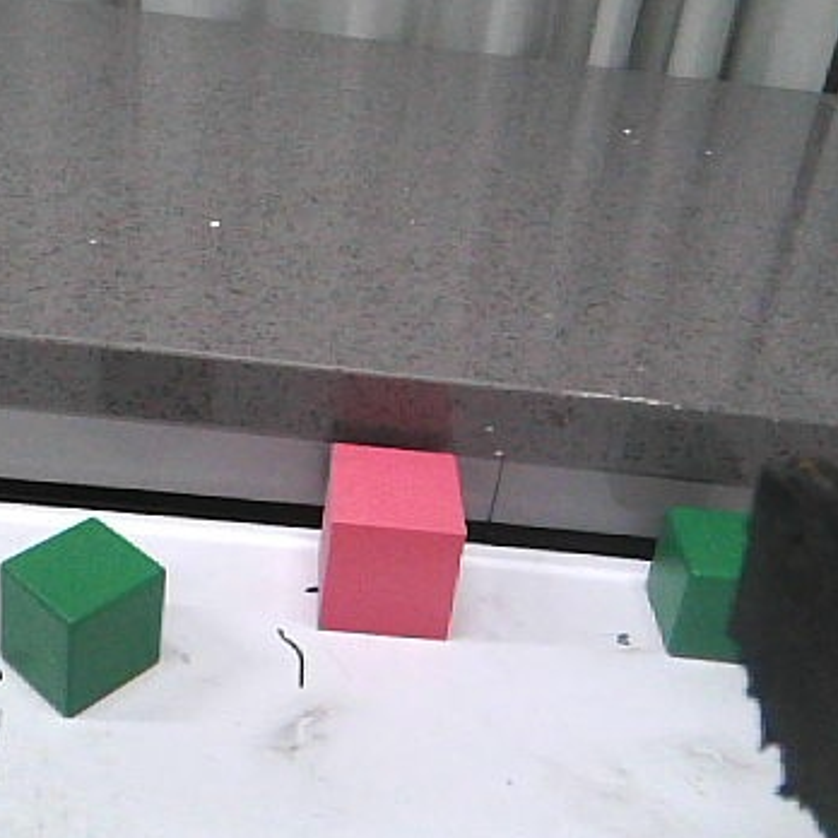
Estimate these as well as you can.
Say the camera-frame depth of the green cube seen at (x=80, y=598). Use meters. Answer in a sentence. Seen from the camera, the green cube seen at (x=80, y=598) lies at a depth of 0.461 m.
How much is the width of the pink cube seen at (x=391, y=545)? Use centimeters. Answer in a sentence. The width across the pink cube seen at (x=391, y=545) works out to 5.9 cm.
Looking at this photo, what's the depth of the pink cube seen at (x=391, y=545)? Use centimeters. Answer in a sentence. The z-distance from the camera to the pink cube seen at (x=391, y=545) is 50.8 cm.
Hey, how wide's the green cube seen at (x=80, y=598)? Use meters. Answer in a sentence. For the green cube seen at (x=80, y=598), the width is 0.074 m.
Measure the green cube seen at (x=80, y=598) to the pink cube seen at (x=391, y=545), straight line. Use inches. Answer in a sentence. A straight line from the green cube seen at (x=80, y=598) to the pink cube seen at (x=391, y=545) would be 5.2 in long.
